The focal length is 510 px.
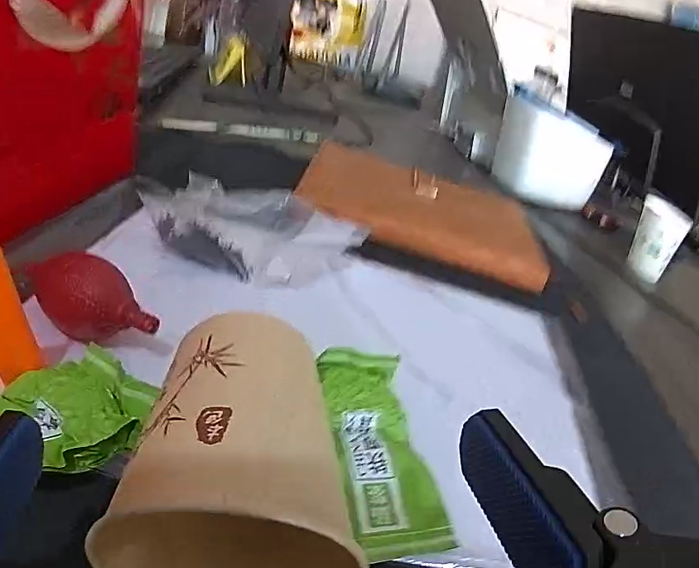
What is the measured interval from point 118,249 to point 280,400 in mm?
199

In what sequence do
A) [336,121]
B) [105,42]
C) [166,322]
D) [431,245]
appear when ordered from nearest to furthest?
[166,322], [105,42], [431,245], [336,121]

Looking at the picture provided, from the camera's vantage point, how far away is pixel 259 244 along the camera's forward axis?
0.974ft

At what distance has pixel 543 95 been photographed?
115.6cm

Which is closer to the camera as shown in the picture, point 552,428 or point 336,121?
point 552,428

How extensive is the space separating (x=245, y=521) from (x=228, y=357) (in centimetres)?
6.1

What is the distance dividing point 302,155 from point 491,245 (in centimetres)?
24.3

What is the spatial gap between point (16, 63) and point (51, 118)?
5.8 centimetres

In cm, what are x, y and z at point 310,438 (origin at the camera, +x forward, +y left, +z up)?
(13.2, 1.0, -4.1)

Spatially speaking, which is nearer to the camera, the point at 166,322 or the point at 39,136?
the point at 166,322

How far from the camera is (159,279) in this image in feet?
0.890

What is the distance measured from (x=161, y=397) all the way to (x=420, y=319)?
194mm

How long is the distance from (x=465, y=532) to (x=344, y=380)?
0.084 metres

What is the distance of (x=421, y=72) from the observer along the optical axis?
57.62 inches

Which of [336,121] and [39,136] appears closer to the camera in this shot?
[39,136]

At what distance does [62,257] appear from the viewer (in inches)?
8.16

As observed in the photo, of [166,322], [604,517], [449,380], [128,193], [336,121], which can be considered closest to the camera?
[604,517]

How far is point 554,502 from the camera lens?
79 millimetres

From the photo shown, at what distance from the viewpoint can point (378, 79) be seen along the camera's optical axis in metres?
1.033

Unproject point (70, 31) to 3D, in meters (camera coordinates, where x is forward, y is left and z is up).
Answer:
(0.212, 0.139, 0.133)

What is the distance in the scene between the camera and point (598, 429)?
0.274 metres

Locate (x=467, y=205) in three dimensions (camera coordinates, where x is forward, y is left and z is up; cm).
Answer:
(46.7, -11.2, 7.2)

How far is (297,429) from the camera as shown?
0.428 ft
